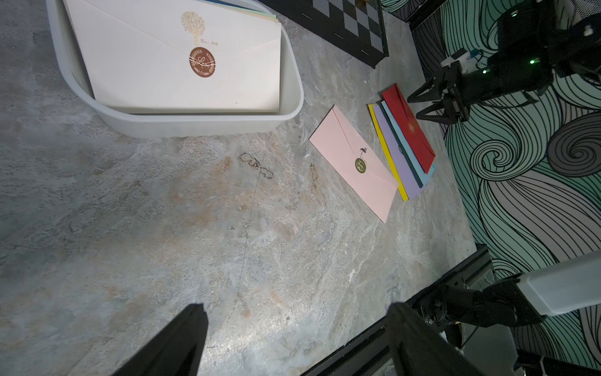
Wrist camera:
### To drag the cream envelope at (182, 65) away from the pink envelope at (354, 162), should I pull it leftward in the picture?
yes

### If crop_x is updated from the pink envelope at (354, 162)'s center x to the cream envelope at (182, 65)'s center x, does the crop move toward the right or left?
left

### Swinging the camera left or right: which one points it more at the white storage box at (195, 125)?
left

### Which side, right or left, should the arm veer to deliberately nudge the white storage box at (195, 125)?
left

